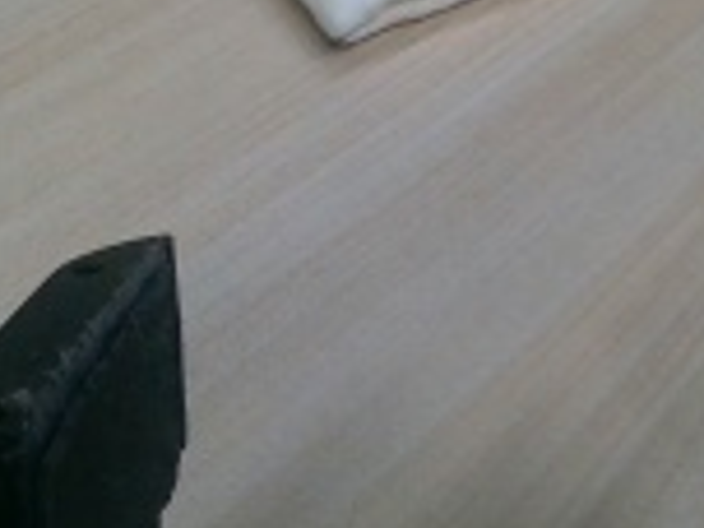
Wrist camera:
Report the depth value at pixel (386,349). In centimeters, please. Around 13.9 cm.
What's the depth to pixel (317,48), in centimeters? Looks like 16.7 cm.
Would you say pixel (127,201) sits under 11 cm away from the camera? no
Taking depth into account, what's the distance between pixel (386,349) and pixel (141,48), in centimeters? Roughly 6.5 cm in a straight line.
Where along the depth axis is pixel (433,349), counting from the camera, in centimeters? I'd estimate 14.0 cm.
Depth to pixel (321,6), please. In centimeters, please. Roughly 16.4 cm from the viewpoint.
